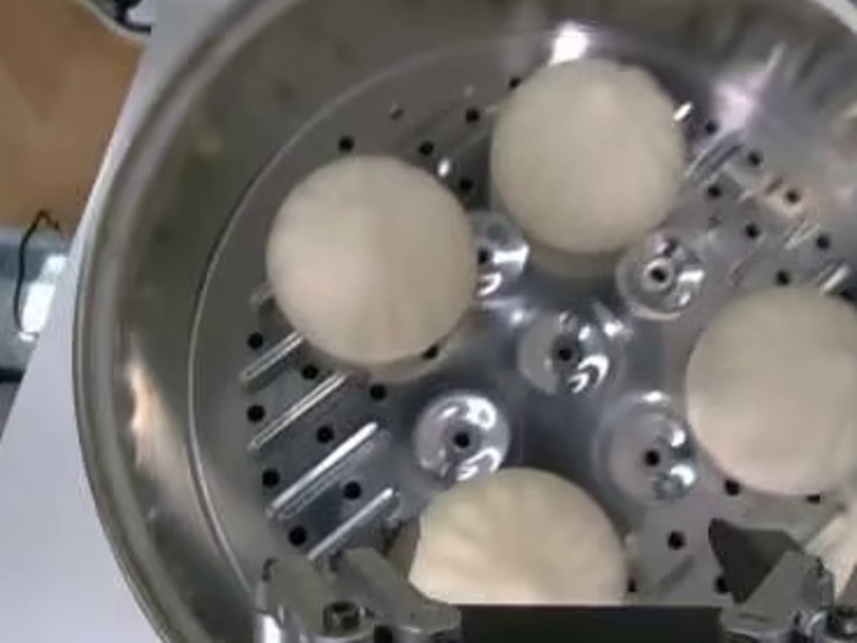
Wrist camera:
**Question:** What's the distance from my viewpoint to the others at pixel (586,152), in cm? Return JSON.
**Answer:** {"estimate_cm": 27.8}

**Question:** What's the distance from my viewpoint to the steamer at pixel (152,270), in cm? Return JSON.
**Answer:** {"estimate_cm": 24.7}

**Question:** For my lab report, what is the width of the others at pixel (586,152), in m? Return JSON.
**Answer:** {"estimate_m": 0.072}

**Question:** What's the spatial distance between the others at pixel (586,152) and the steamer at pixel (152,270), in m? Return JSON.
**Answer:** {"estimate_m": 0.152}

